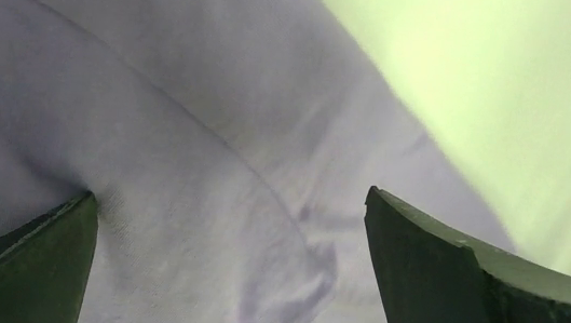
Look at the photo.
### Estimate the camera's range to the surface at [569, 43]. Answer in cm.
28.1 cm

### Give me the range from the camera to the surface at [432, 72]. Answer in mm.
219 mm

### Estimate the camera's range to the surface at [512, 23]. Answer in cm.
24.1 cm

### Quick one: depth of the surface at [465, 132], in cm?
25.3 cm

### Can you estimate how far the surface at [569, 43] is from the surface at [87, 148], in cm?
27.1 cm

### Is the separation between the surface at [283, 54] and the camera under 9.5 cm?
no

